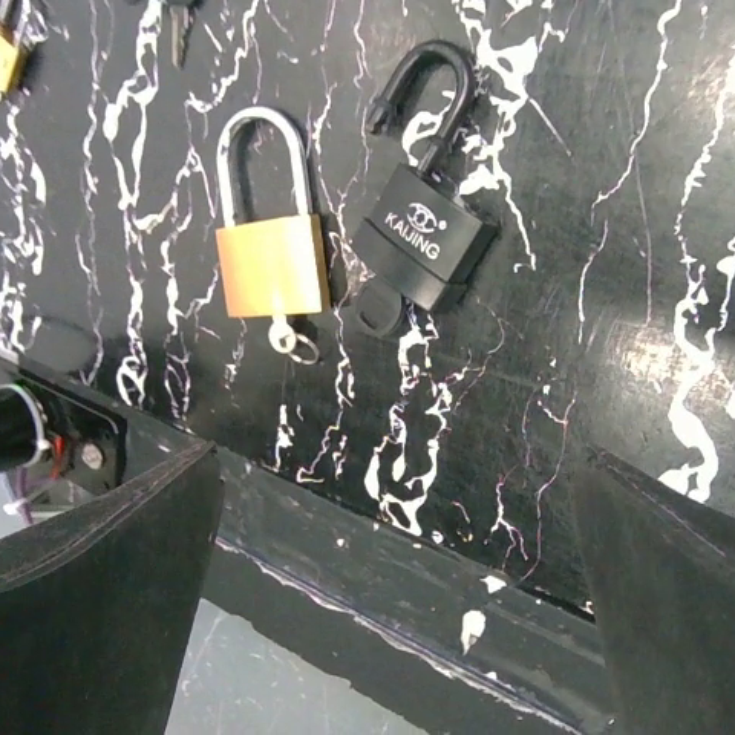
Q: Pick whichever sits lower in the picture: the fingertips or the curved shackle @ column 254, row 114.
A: The fingertips are lower in the picture.
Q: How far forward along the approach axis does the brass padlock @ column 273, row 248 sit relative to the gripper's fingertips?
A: Still 19.3 cm.
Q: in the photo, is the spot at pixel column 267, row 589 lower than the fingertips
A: Yes.
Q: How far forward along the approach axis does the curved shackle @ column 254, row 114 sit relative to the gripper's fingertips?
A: Still 24.5 cm.
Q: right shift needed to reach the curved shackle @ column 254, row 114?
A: No
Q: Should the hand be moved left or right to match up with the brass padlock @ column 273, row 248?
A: That's left.
